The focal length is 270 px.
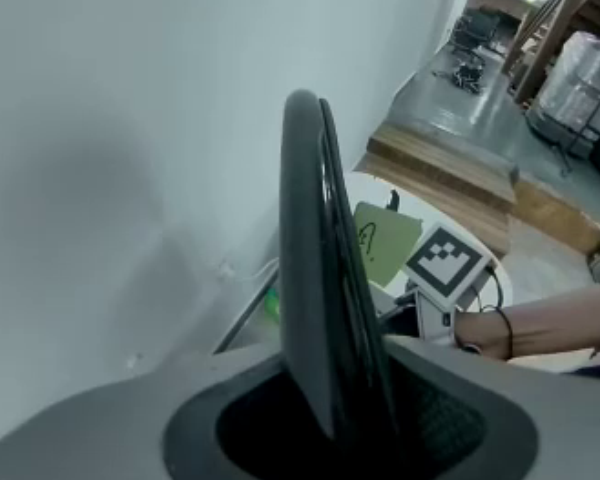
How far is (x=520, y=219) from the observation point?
1.591 m

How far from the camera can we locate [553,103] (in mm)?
1719

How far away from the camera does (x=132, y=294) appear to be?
1.456 feet

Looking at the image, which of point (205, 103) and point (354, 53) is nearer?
point (205, 103)

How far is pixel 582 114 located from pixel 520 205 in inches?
50.73

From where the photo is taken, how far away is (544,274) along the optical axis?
1.335 metres

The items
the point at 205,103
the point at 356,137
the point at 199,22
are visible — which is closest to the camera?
the point at 199,22

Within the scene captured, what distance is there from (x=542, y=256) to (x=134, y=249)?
2.106 m

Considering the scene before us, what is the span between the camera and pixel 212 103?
1.283ft

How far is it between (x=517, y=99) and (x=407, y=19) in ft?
8.465

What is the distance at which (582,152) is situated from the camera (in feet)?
5.652

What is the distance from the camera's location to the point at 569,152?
1.770m

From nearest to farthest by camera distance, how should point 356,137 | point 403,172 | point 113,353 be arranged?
point 113,353
point 356,137
point 403,172

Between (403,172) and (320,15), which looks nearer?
(320,15)

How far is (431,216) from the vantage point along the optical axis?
0.836 meters

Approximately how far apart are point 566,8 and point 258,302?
161.43 inches

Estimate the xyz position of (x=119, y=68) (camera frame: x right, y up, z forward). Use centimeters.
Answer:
(-19.9, 17.3, 23.8)

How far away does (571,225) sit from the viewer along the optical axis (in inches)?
54.56

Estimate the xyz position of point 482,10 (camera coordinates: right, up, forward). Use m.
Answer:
(3.283, 4.222, 3.327)

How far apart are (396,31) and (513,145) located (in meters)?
1.497

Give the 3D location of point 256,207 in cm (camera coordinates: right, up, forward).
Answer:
(-11.4, 8.3, 71.2)

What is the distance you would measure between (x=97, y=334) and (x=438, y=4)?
9.181ft

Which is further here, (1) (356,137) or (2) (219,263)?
(1) (356,137)
